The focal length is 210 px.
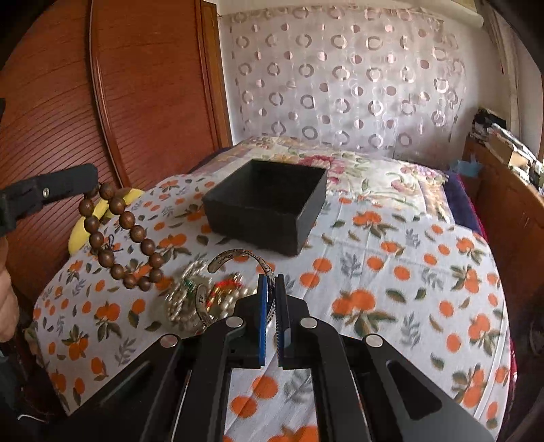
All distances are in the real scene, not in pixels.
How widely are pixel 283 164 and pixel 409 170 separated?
1047mm

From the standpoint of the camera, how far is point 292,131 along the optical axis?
6.441ft

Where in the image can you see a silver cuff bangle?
(223, 258)

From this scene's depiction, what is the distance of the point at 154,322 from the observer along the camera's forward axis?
0.591 feet

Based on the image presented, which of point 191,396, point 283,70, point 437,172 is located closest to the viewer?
point 191,396

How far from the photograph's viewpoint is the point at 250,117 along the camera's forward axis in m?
2.027

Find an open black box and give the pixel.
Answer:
(269,204)

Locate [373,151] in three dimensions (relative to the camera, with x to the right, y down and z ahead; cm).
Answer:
(99.0, -75.5, 174.5)

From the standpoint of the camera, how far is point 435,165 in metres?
1.493

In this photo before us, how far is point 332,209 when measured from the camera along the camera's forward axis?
30.2 centimetres

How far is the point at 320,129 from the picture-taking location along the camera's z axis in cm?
183.8

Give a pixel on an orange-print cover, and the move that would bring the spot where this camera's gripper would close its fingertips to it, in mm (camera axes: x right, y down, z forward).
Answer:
(391, 279), offset (131, 18, 69)

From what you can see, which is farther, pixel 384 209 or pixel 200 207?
pixel 200 207

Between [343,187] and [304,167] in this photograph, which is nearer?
[304,167]

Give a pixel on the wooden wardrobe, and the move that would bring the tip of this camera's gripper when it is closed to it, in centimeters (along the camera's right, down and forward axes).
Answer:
(119,102), offset (-64.5, -57.7, 46.0)

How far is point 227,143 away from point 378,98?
5.433ft

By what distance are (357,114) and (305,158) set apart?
3.246 ft

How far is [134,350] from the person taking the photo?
0.153 meters

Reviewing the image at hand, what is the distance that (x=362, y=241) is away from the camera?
246 mm

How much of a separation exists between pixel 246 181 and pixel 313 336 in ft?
0.942

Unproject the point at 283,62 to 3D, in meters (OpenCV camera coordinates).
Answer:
(0.114, -1.582, 1.510)
